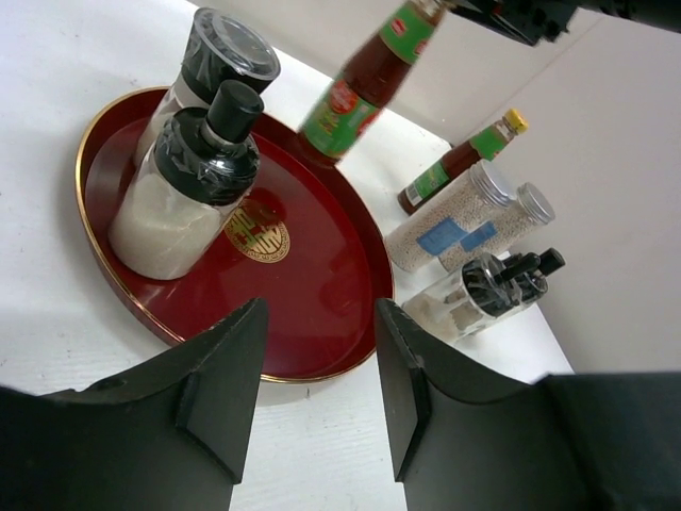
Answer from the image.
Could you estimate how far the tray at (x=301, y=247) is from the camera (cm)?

Estimated at 40.8 cm.

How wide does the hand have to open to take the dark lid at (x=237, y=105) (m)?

Maybe 0.023 m.

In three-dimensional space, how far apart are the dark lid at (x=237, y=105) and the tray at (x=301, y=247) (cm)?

About 20.9 cm apart.

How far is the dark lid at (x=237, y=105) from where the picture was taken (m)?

Its depth is about 0.210 m.

